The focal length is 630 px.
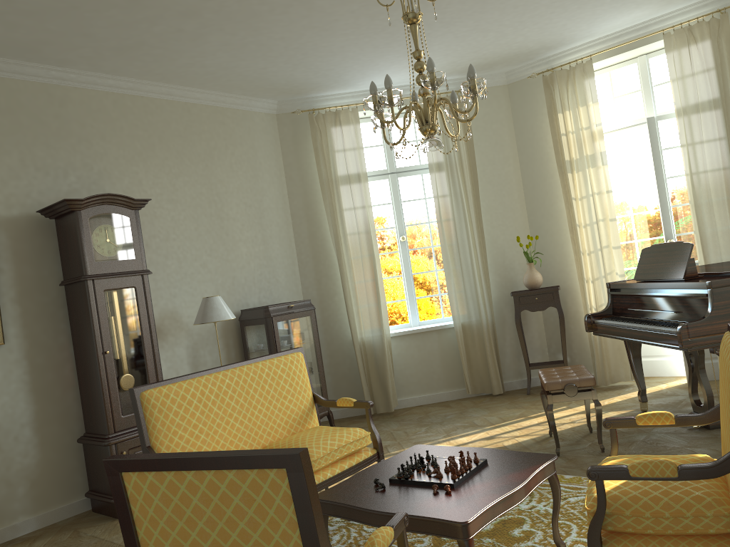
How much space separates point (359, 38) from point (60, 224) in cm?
294

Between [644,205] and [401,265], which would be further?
[401,265]

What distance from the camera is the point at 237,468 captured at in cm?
168

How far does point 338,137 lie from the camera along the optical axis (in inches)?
276

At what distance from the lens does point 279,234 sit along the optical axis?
695 cm

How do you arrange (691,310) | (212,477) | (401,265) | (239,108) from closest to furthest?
1. (212,477)
2. (691,310)
3. (239,108)
4. (401,265)

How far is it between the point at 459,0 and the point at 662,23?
2.41m

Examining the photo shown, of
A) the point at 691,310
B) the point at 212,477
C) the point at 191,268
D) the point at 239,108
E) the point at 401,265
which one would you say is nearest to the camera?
the point at 212,477

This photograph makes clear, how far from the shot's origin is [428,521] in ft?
8.55

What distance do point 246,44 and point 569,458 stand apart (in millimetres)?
4163

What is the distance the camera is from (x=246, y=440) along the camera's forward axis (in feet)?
12.9

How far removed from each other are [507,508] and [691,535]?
73 centimetres

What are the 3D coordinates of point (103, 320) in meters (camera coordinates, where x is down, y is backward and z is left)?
(0.36, -4.83, 2.00)

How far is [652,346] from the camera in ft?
22.4

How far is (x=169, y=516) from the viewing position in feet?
5.93

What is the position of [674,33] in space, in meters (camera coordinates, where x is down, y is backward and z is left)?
(-2.27, -5.97, -2.93)

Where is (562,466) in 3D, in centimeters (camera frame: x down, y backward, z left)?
(135, -442, -138)

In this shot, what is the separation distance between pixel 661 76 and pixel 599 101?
0.67 m

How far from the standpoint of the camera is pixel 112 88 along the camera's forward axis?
564 centimetres

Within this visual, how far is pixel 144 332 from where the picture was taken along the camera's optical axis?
16.6 ft

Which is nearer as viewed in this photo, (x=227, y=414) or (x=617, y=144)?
(x=227, y=414)

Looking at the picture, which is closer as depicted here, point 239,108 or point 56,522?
point 56,522

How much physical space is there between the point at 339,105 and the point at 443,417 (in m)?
3.53
